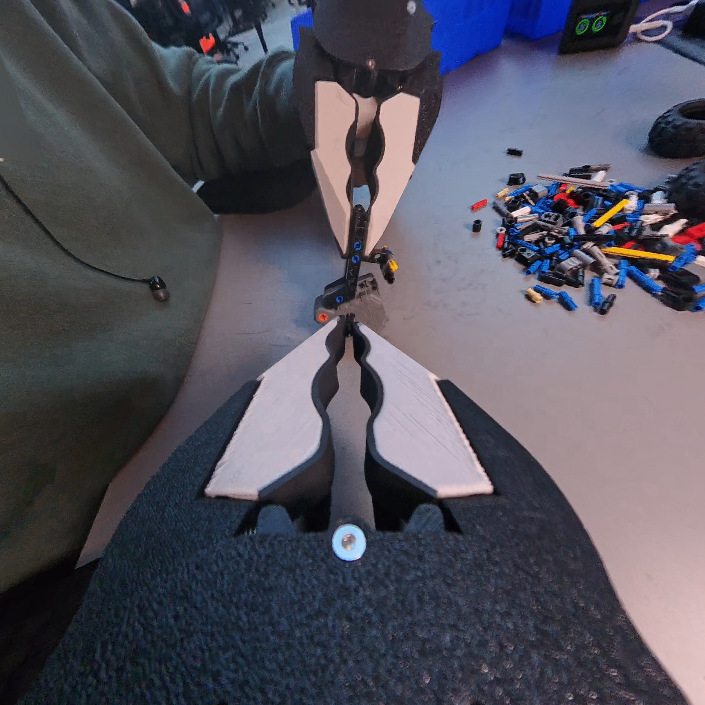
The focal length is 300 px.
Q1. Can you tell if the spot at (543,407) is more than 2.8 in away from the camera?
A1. Yes.

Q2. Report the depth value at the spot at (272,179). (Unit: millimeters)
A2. 368 mm.

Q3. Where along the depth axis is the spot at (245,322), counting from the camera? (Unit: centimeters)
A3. 27.0 cm.

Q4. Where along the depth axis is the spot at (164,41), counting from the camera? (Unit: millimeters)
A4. 3313 mm.

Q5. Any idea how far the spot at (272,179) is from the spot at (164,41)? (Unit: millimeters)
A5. 4834 mm.

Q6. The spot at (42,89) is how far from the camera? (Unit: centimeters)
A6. 22.2 cm.

